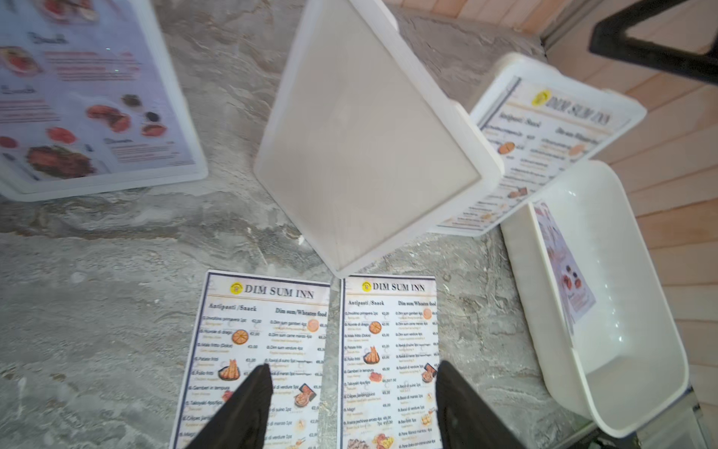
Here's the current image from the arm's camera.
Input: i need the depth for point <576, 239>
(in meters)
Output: Around 0.485 meters.
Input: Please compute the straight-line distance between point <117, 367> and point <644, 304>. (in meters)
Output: About 0.728 meters, straight-line.
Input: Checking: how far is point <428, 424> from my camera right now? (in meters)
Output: 0.311 meters or so.
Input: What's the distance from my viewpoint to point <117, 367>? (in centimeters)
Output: About 22.8 centimeters from the camera.
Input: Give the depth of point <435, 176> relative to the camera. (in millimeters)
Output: 173 millimeters, roughly.
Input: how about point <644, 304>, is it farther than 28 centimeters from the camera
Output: Yes.
